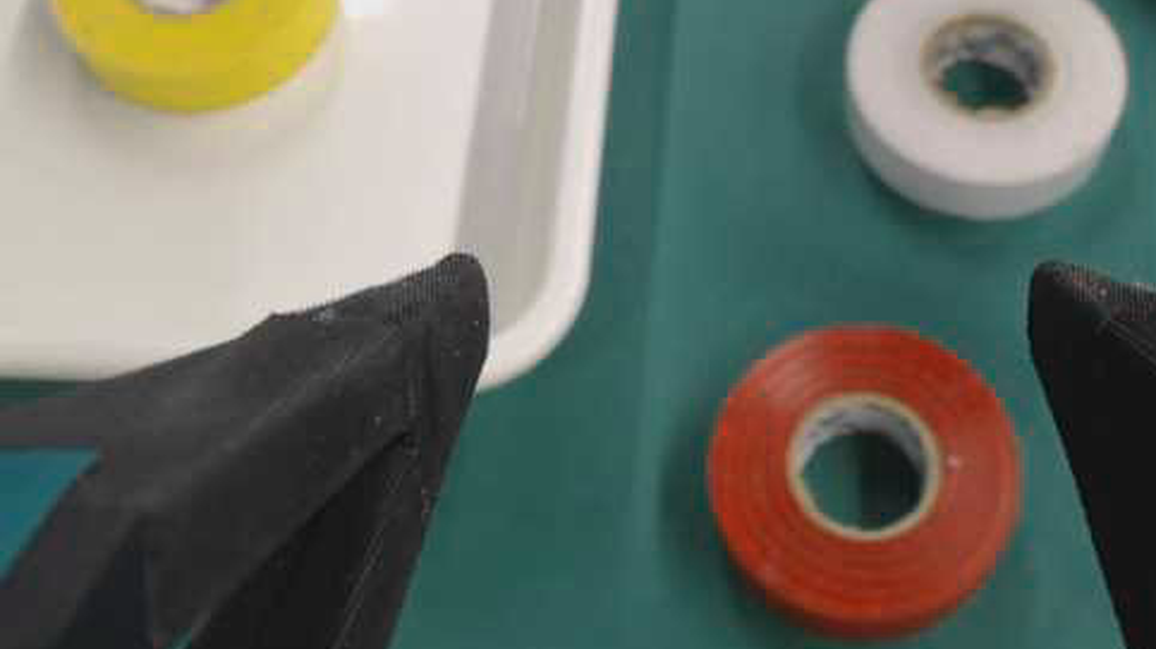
(1) open gripper how much for the red tape at pixel (858, 585)? Measure in centimetres. No need to be exact. Leave out the unit.
Solution: 7
(2) How far into the scene is the white tape at pixel (982, 154), counting from the camera? Measure in centimetres. No need to be exact. Leave out the unit.
Solution: 40
